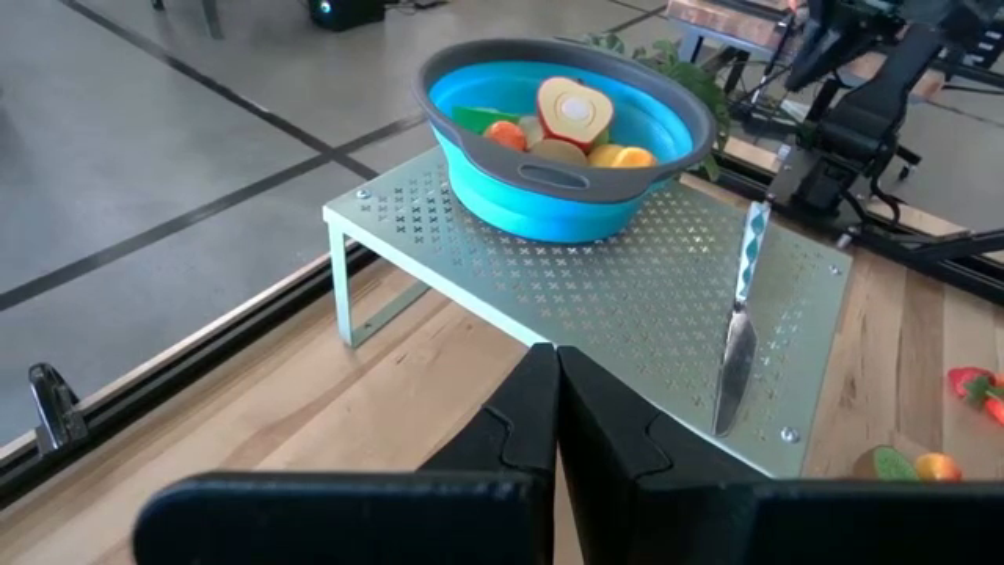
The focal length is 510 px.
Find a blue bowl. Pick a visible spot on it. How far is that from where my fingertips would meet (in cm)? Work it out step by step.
Where the fingertips would meet: at (552, 376), depth ~ 11.0 cm
Blue bowl: at (521, 206), depth ~ 30.5 cm
Forward = object depth - fingertip depth = 30.5 - 11.0 = 19.5 cm
Right of the fingertips ~ 0.0 cm
Down from the fingertips ~ -6.7 cm
Total distance = sqrt(forward**2 + right**2 + down**2) = sqrt(19.5**2 + 0.0**2 + (-6.7)**2) = 20.6 cm
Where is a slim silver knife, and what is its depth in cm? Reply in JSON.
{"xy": [741, 335], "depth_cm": 30.2}
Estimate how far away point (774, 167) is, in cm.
79.9
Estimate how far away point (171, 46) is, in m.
2.794
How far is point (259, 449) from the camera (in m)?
0.370
